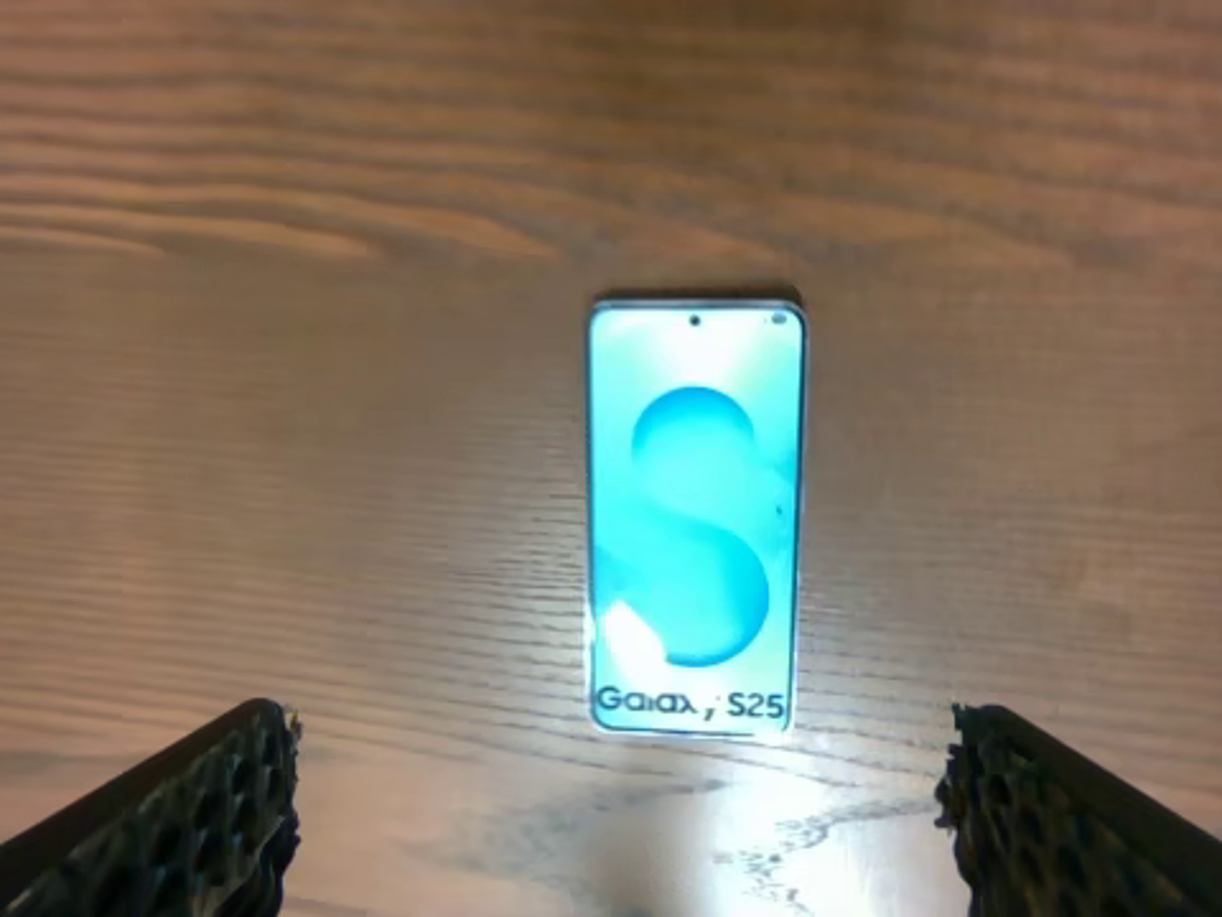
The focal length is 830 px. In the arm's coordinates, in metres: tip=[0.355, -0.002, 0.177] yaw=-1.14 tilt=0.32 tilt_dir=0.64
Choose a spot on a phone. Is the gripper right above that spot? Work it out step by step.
Phone: at (693, 357)
Spot straight below the gripper: (651, 487)
Gap right in the picture ≈ 0.013 m
Gap up in the picture ≈ 0.042 m
Picture right, in the arm's axes = (cos(yaw), sin(yaw)) = (cos(-1.14), sin(-1.14)) = (0.418, -0.909)
Picture up, in the arm's axes = (-sin(yaw), cos(yaw)) = (0.909, 0.418)
Move = gap right × picture right + gap up × picture up = 0.013 × (0.418, -0.909) + 0.042 × (0.909, 0.418) = (0.044, 0.006) m
Target = tip + move = (0.355, -0.002) + (0.044, 0.006) = (0.399, 0.004) m
Length of the move = √(0.044² + 0.006²) = 0.044 m
Lined up (within 0.02 m)? 0.044 ≥ 0.02, so no
